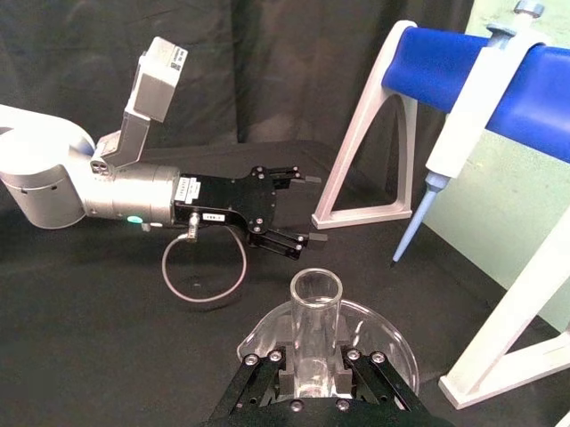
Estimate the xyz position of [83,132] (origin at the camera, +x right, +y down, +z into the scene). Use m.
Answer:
(-0.201, -0.082, 0.349)

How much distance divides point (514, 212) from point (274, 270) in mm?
571

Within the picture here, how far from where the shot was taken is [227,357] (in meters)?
0.323

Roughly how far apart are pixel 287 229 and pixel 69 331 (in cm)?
29.1

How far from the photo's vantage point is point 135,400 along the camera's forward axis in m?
0.283

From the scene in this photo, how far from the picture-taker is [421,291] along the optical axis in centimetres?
42.4

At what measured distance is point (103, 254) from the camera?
430 mm

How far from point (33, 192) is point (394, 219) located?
1.554 feet

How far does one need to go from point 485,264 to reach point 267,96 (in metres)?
0.629

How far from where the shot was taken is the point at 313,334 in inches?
5.27

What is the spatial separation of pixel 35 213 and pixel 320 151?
1.854ft

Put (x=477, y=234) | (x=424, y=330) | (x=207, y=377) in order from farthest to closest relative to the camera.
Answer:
(x=477, y=234), (x=424, y=330), (x=207, y=377)

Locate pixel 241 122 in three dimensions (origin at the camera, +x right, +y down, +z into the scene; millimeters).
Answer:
(-92, -199, 759)

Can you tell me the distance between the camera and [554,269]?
0.234 metres

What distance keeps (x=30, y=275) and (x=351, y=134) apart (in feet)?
1.368

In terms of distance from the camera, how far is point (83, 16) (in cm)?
57.2

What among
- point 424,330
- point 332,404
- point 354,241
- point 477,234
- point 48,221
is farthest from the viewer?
point 477,234

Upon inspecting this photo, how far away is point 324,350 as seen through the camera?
13.9 centimetres

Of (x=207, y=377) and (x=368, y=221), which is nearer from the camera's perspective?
(x=207, y=377)

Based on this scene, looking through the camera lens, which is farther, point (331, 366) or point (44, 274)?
point (44, 274)

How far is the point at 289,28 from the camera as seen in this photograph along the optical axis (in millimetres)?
682

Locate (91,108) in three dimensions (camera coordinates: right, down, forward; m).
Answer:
(-0.364, -0.199, 0.656)
